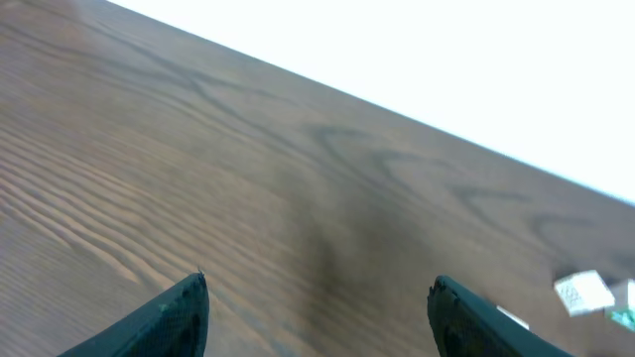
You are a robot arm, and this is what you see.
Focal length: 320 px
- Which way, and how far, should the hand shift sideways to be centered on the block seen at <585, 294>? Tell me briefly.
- Probably 25.9 centimetres to the right.
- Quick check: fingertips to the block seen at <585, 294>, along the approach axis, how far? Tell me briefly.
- 15.9 centimetres ahead.
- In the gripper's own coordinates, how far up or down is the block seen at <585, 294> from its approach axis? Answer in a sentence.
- You'd move 16.4 centimetres down.
